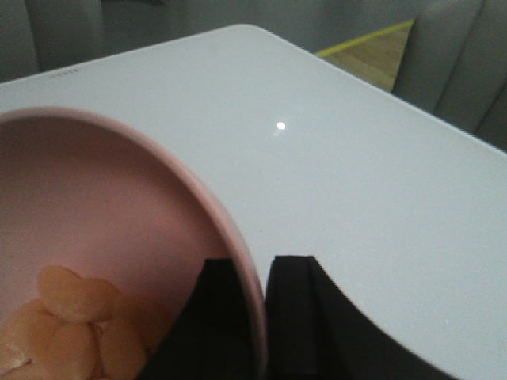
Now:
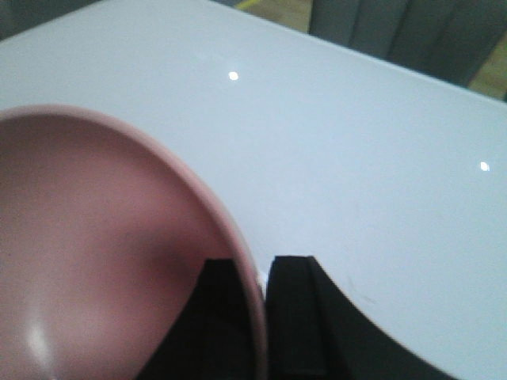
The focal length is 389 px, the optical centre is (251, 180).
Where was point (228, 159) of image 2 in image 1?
[335, 240]
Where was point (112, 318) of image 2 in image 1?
out of view
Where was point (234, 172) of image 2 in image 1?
[342, 257]
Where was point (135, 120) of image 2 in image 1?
[231, 173]
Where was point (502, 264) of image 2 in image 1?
out of view
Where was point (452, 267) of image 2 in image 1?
out of view
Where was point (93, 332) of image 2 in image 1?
out of view
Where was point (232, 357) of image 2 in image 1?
on the gripper
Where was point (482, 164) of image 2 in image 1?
out of view
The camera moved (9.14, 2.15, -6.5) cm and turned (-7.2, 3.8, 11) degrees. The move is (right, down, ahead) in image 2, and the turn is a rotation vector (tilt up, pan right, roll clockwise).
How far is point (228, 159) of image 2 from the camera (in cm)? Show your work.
Match in image 1: (335, 240)
Lens distortion: small
Without the rotation = (335, 240) rotated by (7.2, -3.8, -11) degrees = (313, 176)
Parallax in x = 313 - 228 = 85 px
Pixels from centre = 313 - 251 = 62 px
Depth = (focal length * move right - pixels from centre * move ahead) / parallax = (389 * 9.14 - 62 * (-6.5)) / 85 = (3555.46 - (-403)) / 85 = 3958.46 / 85 = 46.6 cm
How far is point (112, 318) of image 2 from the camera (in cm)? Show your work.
Match in image 1: out of view, so can't triangulate
Estimated depth ≈ 15.5 cm
